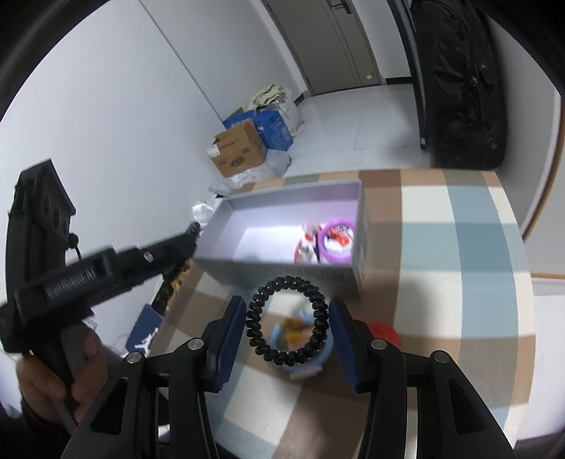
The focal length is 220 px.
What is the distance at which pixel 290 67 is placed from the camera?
1807mm

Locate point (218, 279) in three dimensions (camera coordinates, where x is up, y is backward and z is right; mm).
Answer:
(-43, -260, -88)

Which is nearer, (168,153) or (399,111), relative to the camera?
(168,153)

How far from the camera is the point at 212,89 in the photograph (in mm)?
1066

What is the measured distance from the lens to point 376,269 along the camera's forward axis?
19.9 centimetres

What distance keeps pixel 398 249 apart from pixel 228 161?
108.9cm

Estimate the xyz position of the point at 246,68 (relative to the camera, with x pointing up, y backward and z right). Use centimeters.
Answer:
(140.8, -128.8, -33.5)

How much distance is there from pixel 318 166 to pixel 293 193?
3.166 feet

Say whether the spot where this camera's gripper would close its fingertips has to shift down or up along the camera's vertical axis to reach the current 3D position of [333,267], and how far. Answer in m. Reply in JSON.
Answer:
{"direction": "up", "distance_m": 0.021}

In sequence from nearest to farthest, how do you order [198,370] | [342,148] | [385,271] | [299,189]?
1. [198,370]
2. [385,271]
3. [299,189]
4. [342,148]

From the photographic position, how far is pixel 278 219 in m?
0.279

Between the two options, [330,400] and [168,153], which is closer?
[330,400]

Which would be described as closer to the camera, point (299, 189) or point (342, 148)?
point (299, 189)

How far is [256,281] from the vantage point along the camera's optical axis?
222 millimetres

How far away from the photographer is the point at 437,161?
0.413 m

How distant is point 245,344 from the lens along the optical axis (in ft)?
0.675

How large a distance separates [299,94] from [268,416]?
103.67 inches

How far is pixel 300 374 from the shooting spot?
0.153 meters

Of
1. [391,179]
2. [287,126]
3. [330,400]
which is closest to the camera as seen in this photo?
[330,400]

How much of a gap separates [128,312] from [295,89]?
2.454 meters

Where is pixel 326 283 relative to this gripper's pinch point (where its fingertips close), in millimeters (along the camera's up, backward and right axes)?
(5, -49, 31)

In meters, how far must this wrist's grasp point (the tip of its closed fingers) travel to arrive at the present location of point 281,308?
0.092

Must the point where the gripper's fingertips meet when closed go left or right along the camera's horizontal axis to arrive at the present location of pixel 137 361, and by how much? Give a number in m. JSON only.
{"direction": "left", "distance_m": 0.058}

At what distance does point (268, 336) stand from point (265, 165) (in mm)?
1038

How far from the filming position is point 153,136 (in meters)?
0.815

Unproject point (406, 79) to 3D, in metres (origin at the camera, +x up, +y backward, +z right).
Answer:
(1.689, -1.488, 1.201)

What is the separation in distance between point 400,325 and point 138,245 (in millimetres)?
1032
